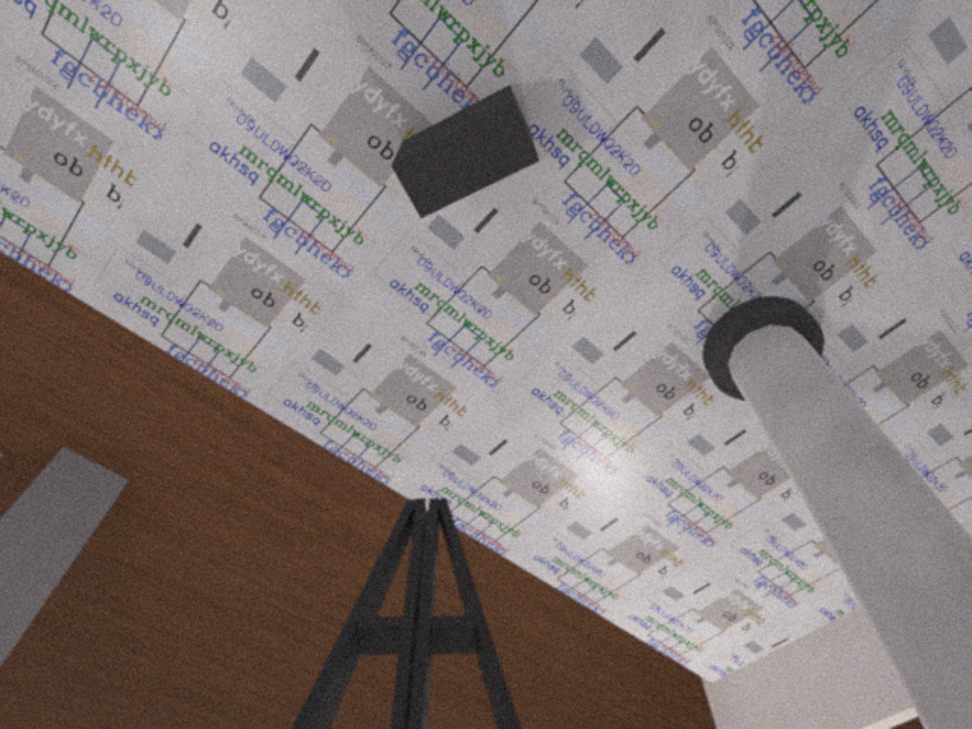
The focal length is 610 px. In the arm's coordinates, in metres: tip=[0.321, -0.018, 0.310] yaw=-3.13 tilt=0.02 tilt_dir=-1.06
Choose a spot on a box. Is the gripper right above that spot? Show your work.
Box: pixel (465, 152)
Spot straight below the gripper: (463, 157)
Offset right in the image ≈ 0.002 m
Offset up in the image ≈ 0.002 m
Image right, in the arm's axes = (cos(yaw), sin(yaw)) = (cos(-3.13), sin(-3.13)) = (-1.000, -0.012)
Image up, in the arm's axes = (-sin(yaw), cos(yaw)) = (0.012, -1.000)
Move = offset right * image right + offset up * image up = 0.002 * (-1.000, -0.012) + 0.002 * (0.012, -1.000) = (-0.002, -0.002) m
Target = tip + move = (0.321, -0.018) + (-0.002, -0.002) = (0.319, -0.020) m
Distance to move = sqrt((-0.002)^2 + (-0.002)^2) = 0.003 m
Lined up (within 0.02 m)? 0.003 < 0.02, so yes
